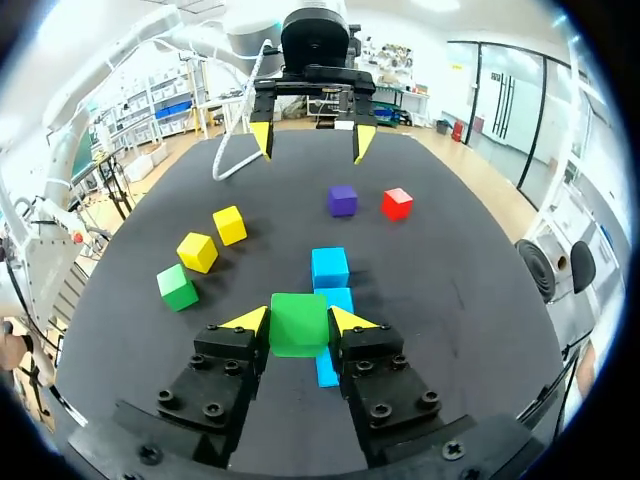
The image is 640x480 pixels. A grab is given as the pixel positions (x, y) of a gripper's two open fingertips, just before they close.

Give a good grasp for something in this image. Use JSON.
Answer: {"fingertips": [[378, 202], [413, 213]]}

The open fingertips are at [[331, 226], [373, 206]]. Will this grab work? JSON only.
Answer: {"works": false, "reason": "slips"}

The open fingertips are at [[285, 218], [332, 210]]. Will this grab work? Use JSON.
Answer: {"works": false, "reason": "finger_hits_object"}

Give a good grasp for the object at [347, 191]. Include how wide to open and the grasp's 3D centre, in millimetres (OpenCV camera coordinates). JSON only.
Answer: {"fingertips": [[319, 209], [361, 202]], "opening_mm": 61, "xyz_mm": [47, -36, 279]}

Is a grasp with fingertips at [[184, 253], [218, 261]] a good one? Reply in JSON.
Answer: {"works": true}

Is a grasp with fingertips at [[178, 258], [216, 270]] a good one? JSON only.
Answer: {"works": true}

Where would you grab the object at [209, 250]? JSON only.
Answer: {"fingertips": [[179, 257], [217, 268]]}

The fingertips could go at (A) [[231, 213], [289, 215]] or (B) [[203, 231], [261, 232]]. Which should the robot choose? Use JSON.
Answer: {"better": "B", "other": "misses"}

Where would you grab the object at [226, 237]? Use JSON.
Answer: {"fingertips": [[211, 238], [250, 223]]}

